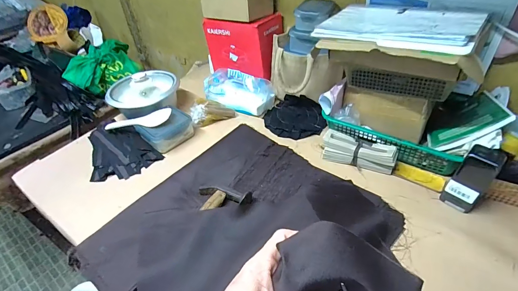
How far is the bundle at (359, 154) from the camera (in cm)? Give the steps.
Opposite edges: (322, 143), (395, 163)
Physical size ≈ 18.0 cm
Apparent size = √((395 − 322)² + (163 − 143)²) = 76 px
Focal length ≈ 280 px
Depth = focal length × physical size / apparent size = 280 × 18.0 / 76 = 66.3 cm
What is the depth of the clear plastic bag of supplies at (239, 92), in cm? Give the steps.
Opposite edges: (204, 80), (274, 102)
Physical size ≈ 23.4 cm
Apparent size = √((274 − 204)² + (102 − 80)²) = 73 px
Depth = focal length × physical size / apparent size = 280 × 23.4 / 73 = 89.8 cm
